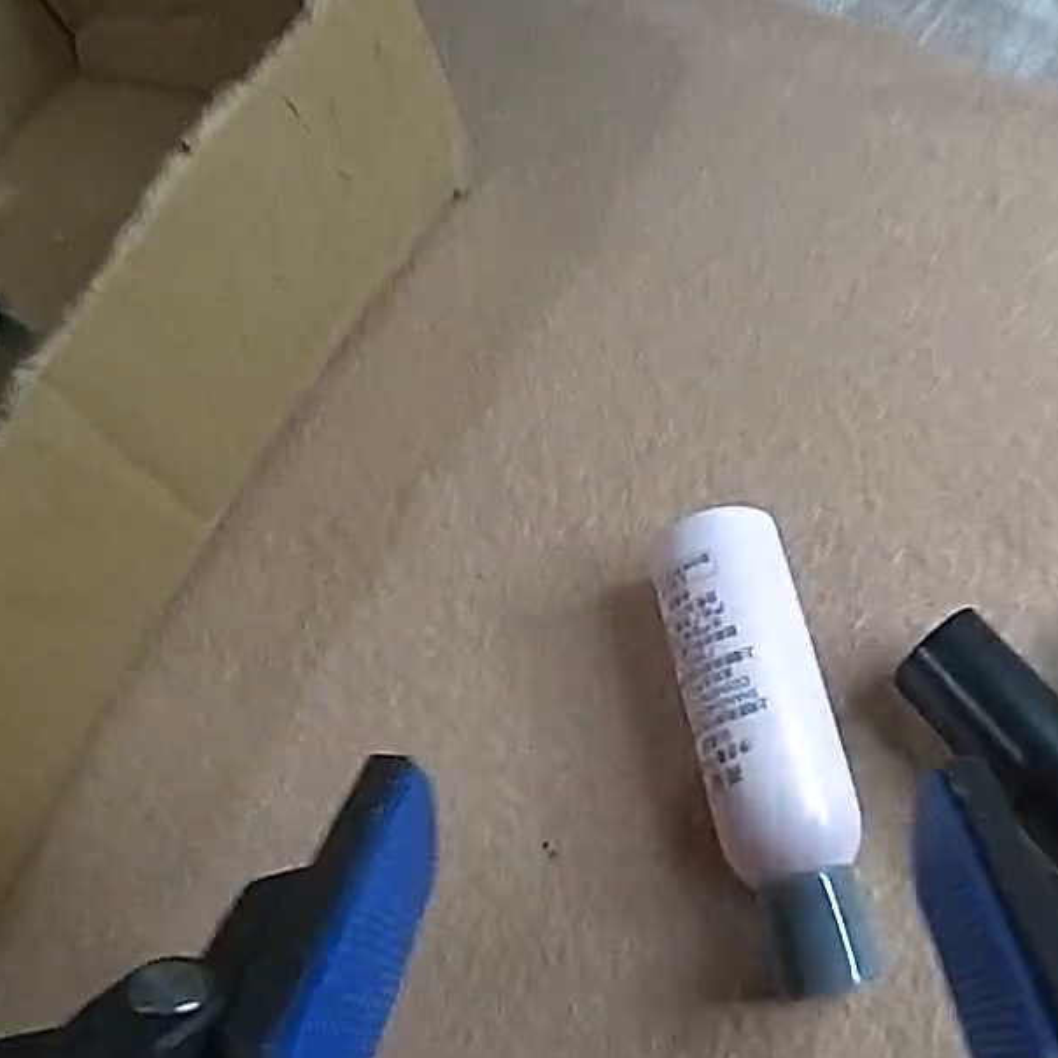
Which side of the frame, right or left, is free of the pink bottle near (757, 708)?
Left
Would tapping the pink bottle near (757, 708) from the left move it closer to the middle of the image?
No
